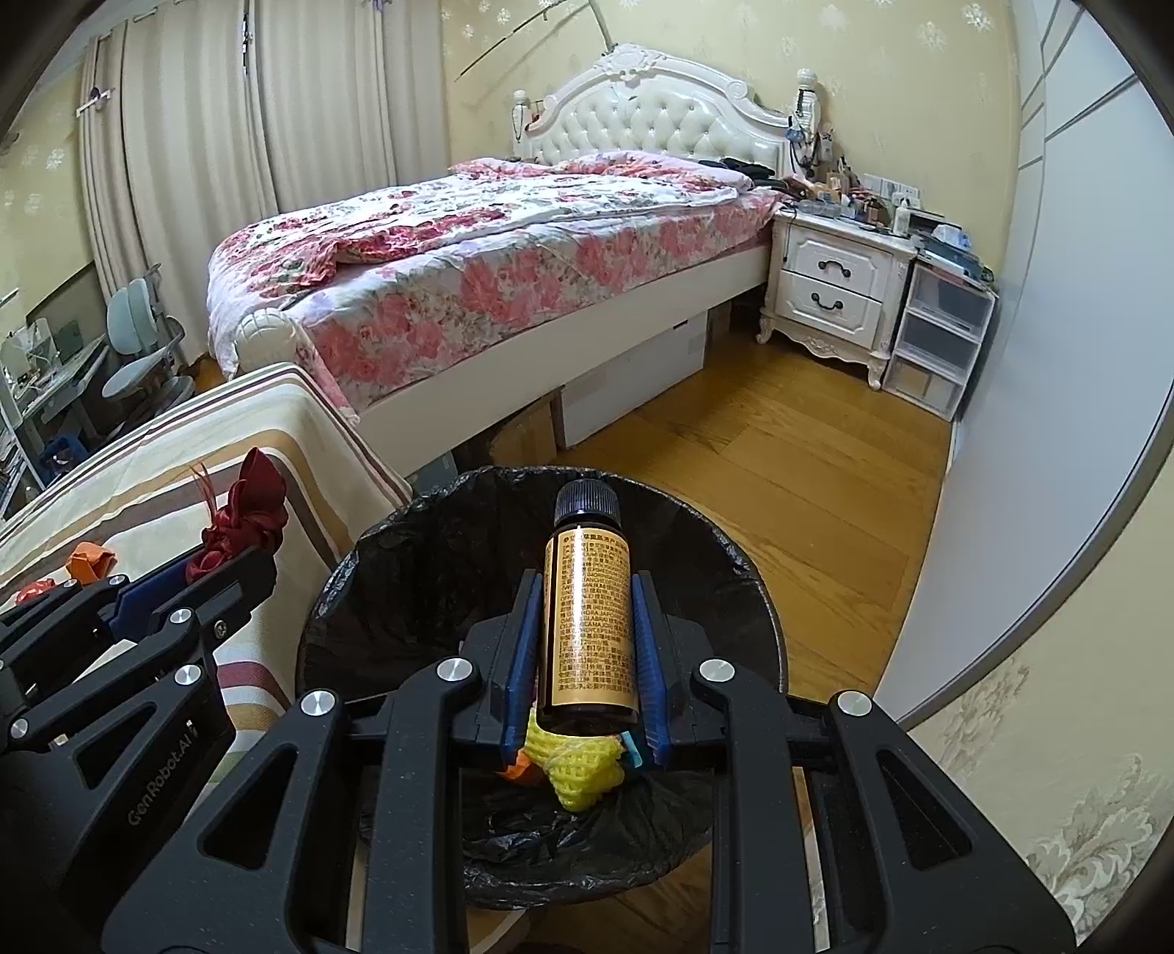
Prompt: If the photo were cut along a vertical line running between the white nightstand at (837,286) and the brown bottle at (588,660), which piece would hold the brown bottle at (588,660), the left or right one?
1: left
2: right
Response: 1

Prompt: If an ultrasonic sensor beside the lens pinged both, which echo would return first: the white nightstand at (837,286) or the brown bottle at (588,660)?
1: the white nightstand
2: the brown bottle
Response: 2

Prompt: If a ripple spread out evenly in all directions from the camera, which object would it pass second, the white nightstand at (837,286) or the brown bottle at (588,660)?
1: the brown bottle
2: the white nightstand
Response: 2

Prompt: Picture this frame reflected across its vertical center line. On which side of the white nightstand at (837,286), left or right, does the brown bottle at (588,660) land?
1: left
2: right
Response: 2

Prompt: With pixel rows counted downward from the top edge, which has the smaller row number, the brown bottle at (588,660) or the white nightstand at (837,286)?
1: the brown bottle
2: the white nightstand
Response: 2

